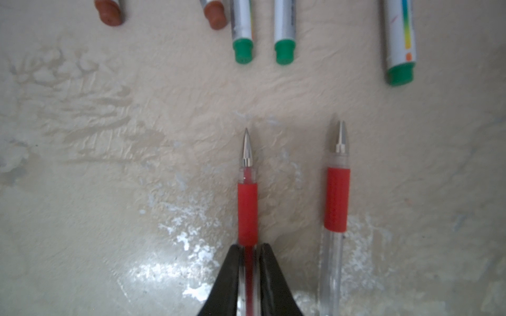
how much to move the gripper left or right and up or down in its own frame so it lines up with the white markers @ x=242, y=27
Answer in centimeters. 0.5 to the left, 10.1 up
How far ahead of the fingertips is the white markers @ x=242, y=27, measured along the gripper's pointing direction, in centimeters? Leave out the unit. 4.1
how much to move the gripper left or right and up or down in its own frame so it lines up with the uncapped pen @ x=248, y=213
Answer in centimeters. 0.1 to the left, 2.4 up
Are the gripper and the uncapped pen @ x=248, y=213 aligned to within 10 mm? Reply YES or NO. NO
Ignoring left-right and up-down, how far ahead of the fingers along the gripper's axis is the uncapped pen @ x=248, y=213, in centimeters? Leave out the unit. 0.6
